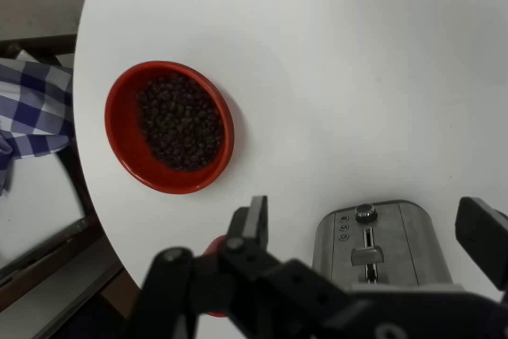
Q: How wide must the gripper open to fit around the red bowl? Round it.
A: 17 centimeters
